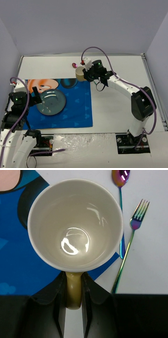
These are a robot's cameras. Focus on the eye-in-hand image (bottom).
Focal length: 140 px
How far would I have to move to get from the shiny fork near (136, 219) to the cream mug near (74, 222) in a straight line?
a. 19.5 centimetres
b. 33.7 centimetres
a.

How far from the camera would you say point (43, 203) is?
a. 4.7 centimetres
b. 11.7 centimetres
c. 7.4 centimetres
b.

Distance of point (140, 197) from the lens?
a. 45.6 centimetres
b. 30.5 centimetres
b.

Report the depth value at the shiny fork near (136, 219).
a. 29.7 centimetres
b. 56.8 centimetres
a.

